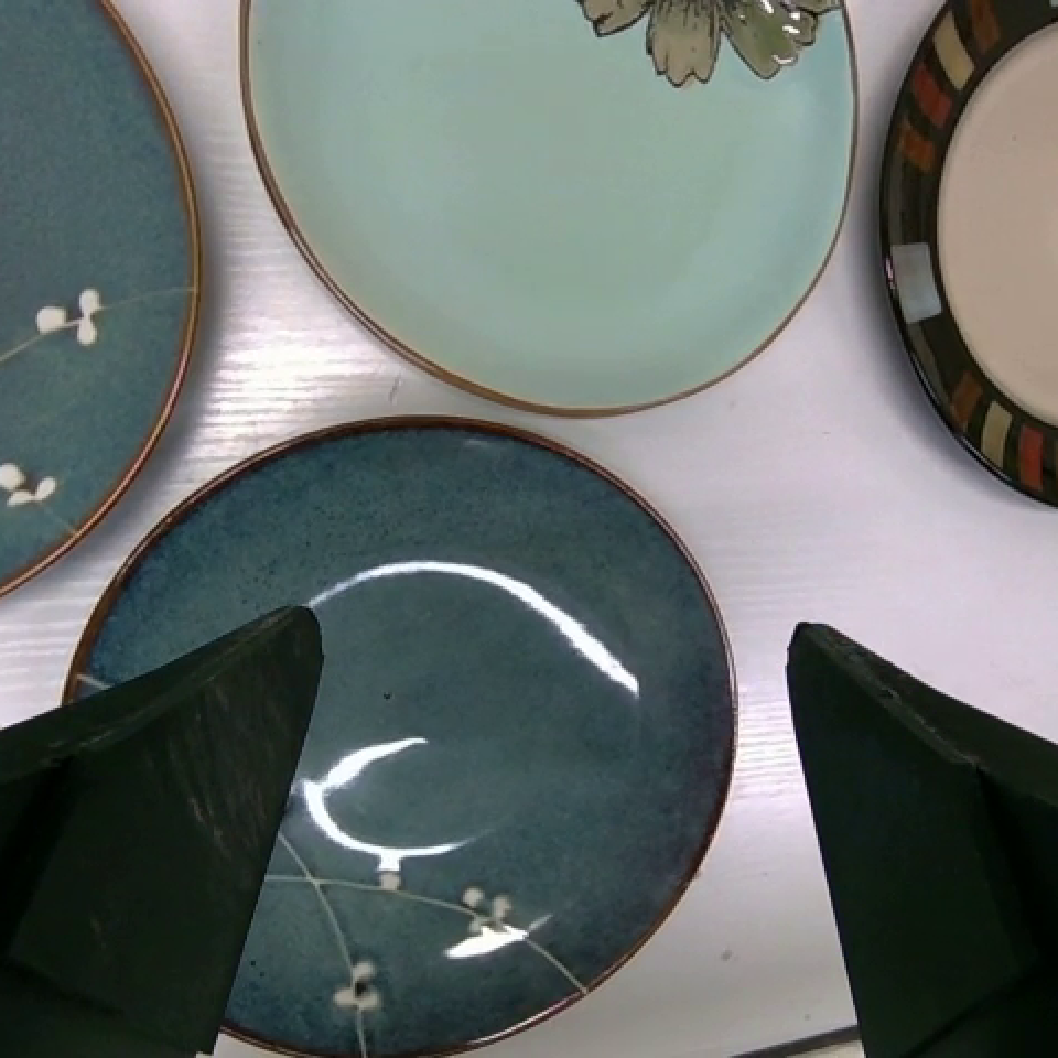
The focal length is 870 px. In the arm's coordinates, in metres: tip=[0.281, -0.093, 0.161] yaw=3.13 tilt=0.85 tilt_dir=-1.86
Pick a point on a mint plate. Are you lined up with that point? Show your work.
Mint plate: pixel (541, 199)
Spot straight below the gripper: (441, 557)
Error right in the image ≈ 0.033 m
Error up in the image ≈ 0.116 m
Image right, in the arm's axes = (cos(yaw), sin(yaw)) = (cos(3.13), sin(3.13)) = (-1.000, 0.012)
Image up, in the arm's axes = (-sin(yaw), cos(yaw)) = (-0.012, -1.000)
Move = error right × image right + error up × image up = 0.033 × (-1.000, 0.012) + 0.116 × (-0.012, -1.000) = (-0.034, -0.116) m
New position = tip + move = (0.281, -0.093) + (-0.034, -0.116) = (0.247, -0.209) m
Length of the move = √((-0.034)² + (-0.116)²) = 0.121 m
Lined up (within 0.02 m)? 0.121 ≥ 0.02, so no
